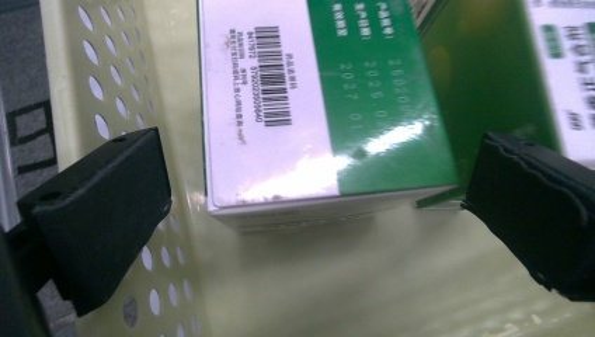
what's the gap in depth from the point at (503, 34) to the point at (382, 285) 6.0cm.
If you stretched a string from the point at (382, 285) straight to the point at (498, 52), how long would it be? 11.8cm.
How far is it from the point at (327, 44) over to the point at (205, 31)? 4.1cm.
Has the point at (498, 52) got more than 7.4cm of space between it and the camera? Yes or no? Yes.
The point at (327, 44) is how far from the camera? 10.3cm.
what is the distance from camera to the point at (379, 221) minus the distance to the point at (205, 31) 6.5cm.
